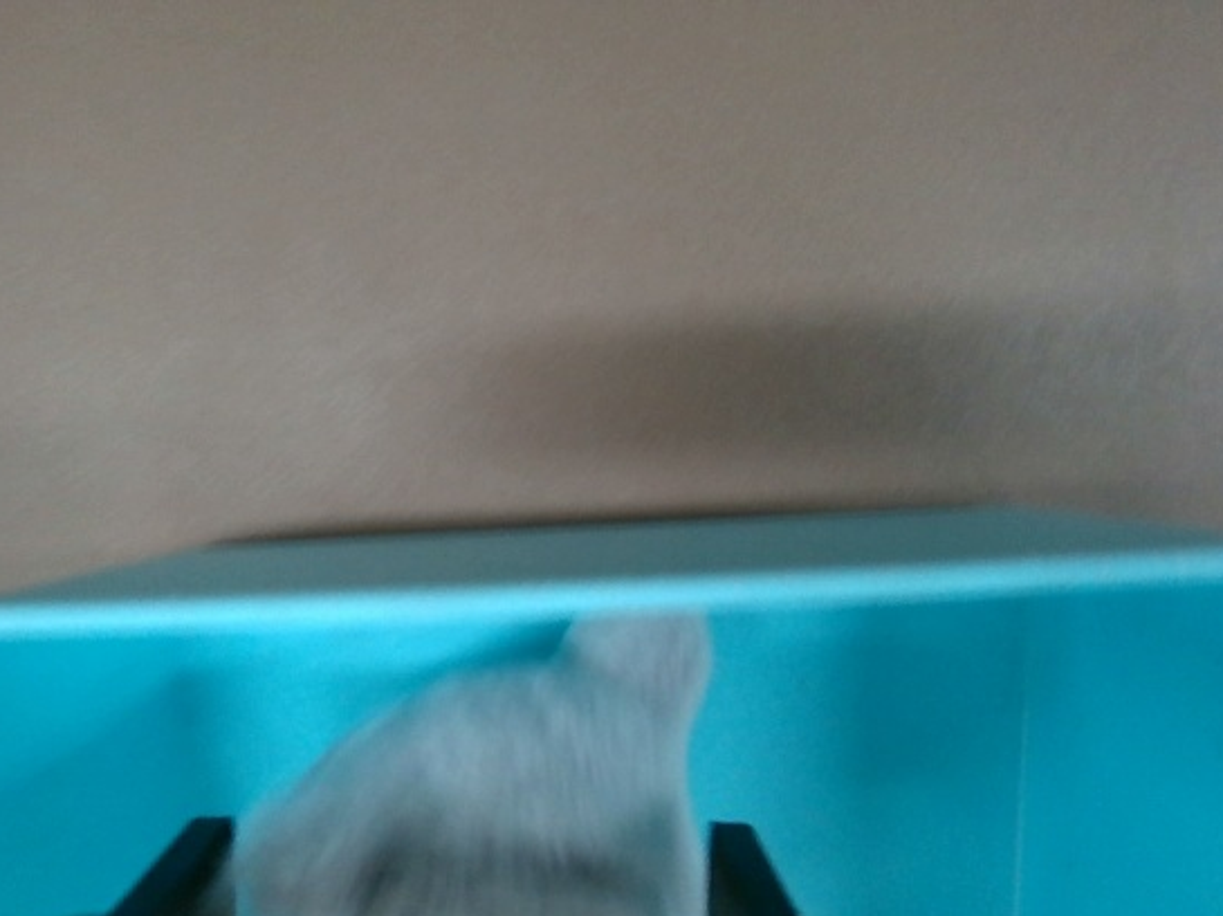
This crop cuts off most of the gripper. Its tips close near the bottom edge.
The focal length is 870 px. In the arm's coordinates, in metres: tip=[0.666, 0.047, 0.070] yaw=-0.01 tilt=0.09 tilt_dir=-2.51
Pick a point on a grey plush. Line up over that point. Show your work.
Grey plush: pixel (488, 865)
Where the gripper would land: (470, 877)
Gap right in the image: about 0.004 m
Gap up in the image: about 0.004 m
Image right, in the arm's axes = (cos(yaw), sin(yaw)) = (cos(-0.01), sin(-0.01)) = (1.000, -0.010)
Image up, in the arm's axes = (-sin(yaw), cos(yaw)) = (0.010, 1.000)
Move = gap right * image right + gap up * image up = 0.004 * (1.000, -0.010) + 0.004 * (0.010, 1.000) = (0.004, 0.004) m
New position = tip + move = (0.666, 0.047) + (0.004, 0.004) = (0.670, 0.051) m
Length of the move = sqrt(0.004^2 + 0.004^2) = 0.006 m
Already lined up (within 0.02 m)? 0.006 < 0.02, so yes
